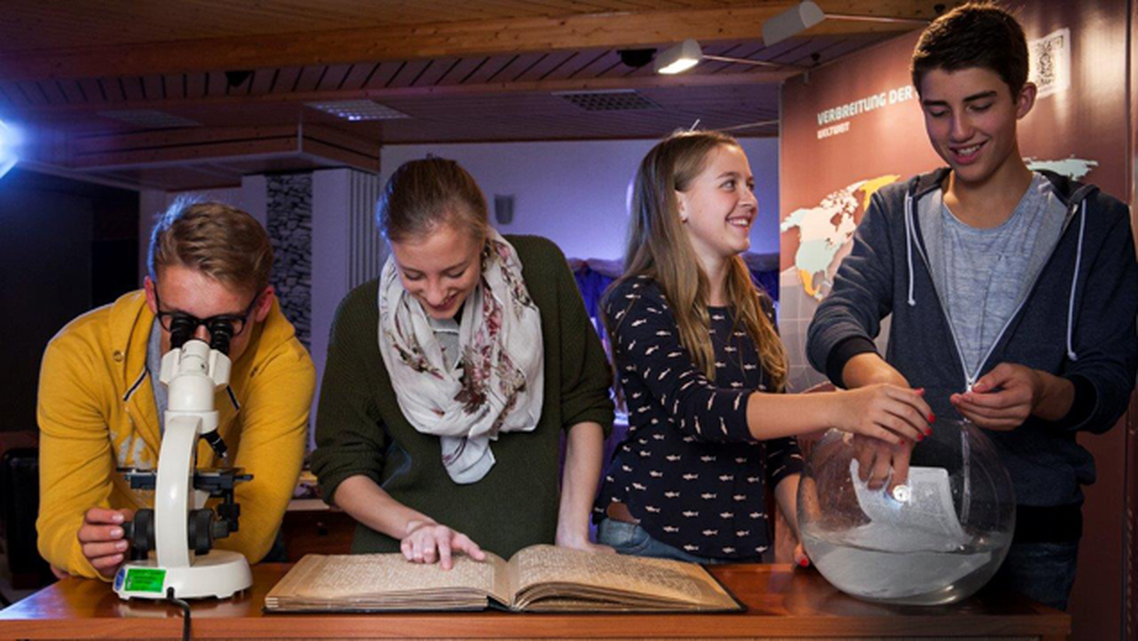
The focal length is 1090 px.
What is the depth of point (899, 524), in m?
1.510
